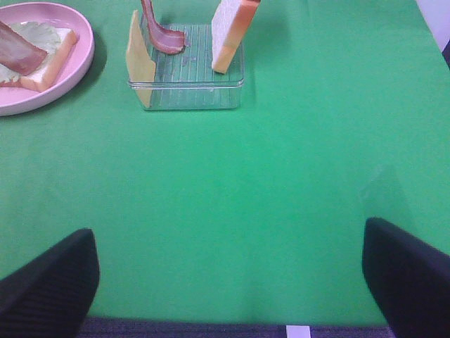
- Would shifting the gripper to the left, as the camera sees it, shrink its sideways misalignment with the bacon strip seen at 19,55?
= yes
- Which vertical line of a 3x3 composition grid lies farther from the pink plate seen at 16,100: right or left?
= right
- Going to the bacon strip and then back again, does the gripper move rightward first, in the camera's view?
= no
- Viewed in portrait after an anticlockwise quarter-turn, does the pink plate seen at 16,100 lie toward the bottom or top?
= bottom
